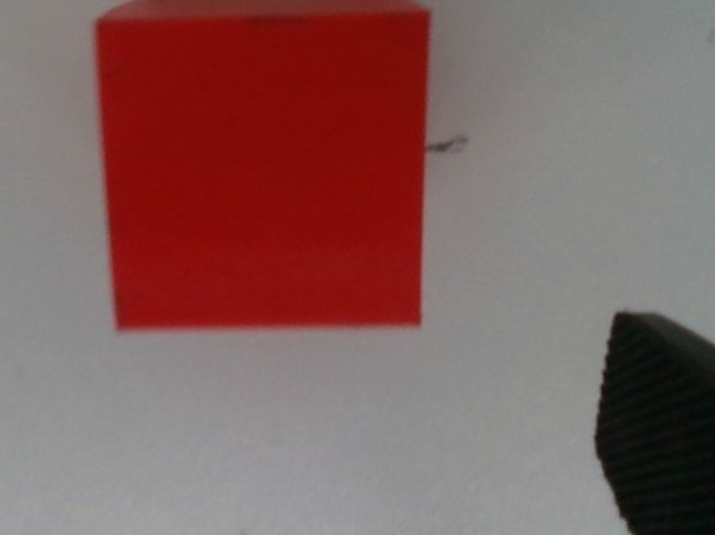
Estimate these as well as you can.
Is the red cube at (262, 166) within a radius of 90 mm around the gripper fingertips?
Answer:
Yes.
